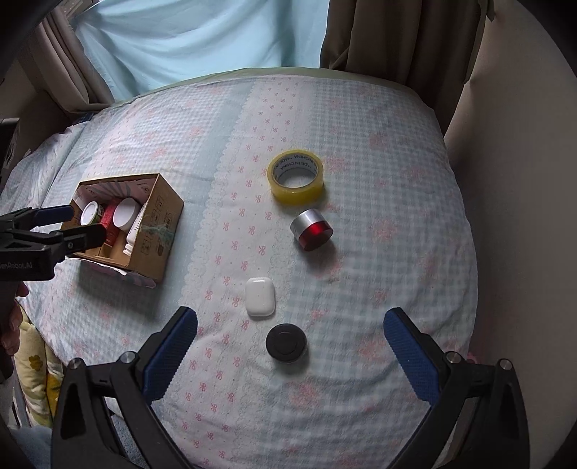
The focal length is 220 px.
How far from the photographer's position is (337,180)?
1.242ft

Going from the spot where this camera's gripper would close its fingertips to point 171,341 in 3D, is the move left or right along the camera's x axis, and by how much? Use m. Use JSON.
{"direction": "left", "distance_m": 0.054}

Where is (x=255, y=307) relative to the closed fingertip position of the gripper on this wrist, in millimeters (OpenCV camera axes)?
(-50, 52, 179)

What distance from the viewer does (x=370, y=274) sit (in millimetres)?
317

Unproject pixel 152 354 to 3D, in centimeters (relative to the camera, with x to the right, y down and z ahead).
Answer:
(-5.6, 4.4, 6.9)

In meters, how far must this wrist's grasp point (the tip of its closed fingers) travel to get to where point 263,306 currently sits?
0.190

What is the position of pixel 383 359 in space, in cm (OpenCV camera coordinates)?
(13.4, 16.3, 26.6)

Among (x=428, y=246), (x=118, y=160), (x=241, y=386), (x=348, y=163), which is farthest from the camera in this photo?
(x=118, y=160)

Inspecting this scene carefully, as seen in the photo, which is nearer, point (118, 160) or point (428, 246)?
point (428, 246)

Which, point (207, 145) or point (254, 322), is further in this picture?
point (207, 145)

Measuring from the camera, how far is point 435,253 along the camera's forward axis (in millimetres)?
314

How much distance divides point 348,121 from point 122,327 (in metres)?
0.639

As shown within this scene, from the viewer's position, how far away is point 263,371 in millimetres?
279

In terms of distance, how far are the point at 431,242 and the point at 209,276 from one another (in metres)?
0.375

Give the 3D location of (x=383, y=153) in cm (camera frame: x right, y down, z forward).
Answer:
(18.9, -18.6, 39.2)

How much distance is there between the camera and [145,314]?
0.321 meters

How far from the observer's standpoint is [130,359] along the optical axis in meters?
0.062

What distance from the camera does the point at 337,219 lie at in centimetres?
35.3

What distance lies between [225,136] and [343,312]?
43.4 centimetres

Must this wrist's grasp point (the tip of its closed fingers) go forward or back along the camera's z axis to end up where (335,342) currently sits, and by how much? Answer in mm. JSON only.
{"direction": "forward", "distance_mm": 157}

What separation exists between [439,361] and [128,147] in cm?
77.1

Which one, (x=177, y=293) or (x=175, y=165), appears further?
(x=175, y=165)

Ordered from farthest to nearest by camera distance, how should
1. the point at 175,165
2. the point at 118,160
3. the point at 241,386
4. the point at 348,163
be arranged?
the point at 118,160, the point at 175,165, the point at 348,163, the point at 241,386

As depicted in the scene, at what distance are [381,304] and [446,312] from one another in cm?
12.1

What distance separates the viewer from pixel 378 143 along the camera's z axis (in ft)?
1.319

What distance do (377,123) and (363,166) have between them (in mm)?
151

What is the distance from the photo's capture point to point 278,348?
0.838 ft
